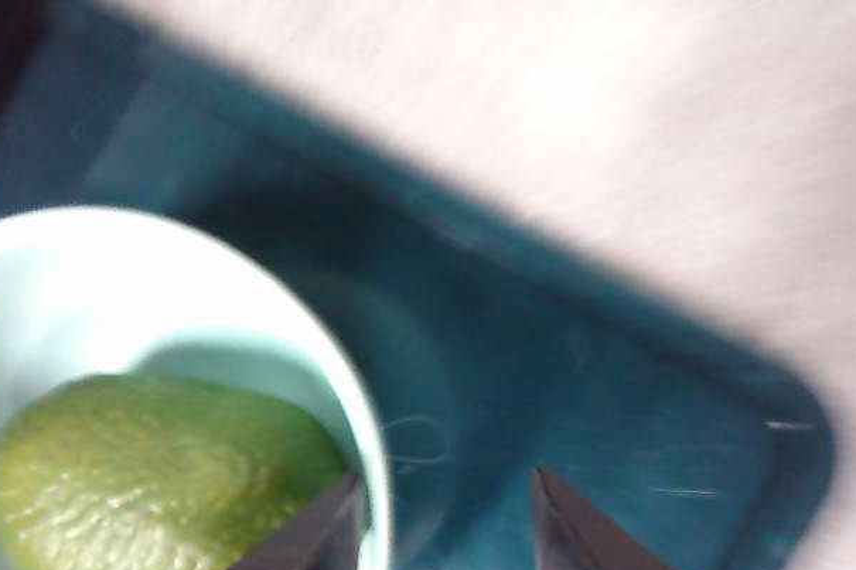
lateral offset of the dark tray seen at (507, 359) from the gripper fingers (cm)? 1.6 centimetres right
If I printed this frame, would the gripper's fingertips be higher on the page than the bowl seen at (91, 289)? no
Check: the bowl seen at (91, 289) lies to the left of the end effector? yes
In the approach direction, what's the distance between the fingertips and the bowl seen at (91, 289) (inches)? approximately 1.7 inches
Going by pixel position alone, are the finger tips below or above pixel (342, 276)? below
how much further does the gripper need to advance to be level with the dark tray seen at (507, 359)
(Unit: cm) approximately 5.5 centimetres
